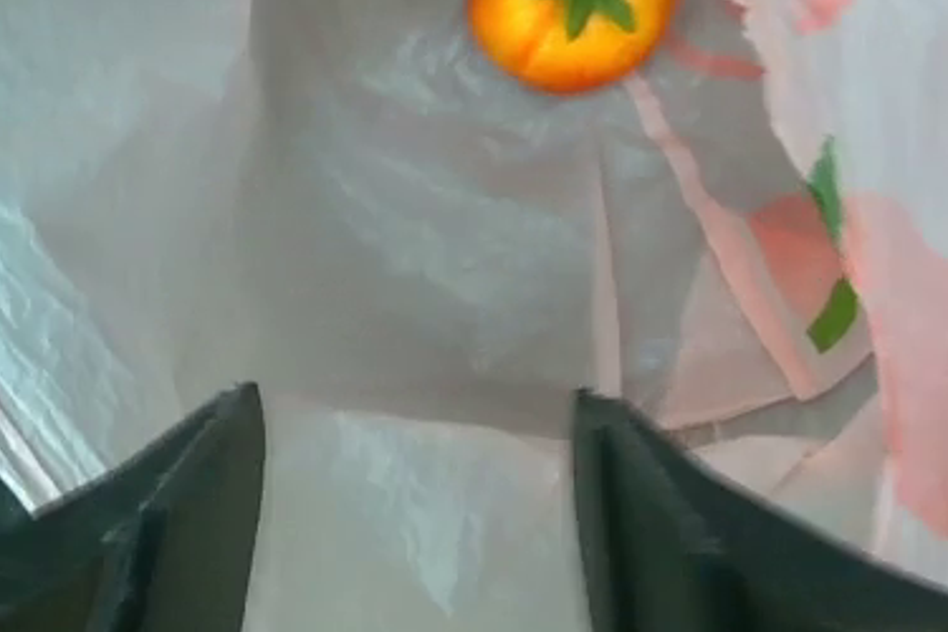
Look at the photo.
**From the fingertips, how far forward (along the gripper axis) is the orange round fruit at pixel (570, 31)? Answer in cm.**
21.0 cm forward.

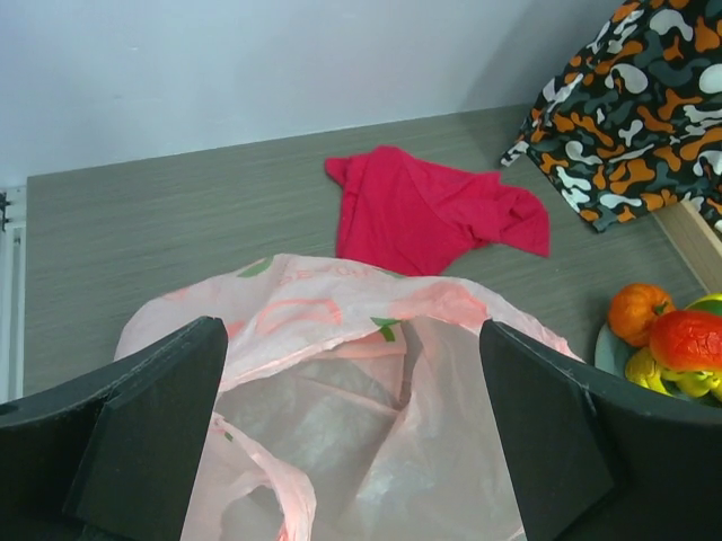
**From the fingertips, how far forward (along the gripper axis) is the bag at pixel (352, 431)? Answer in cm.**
9.8 cm forward.

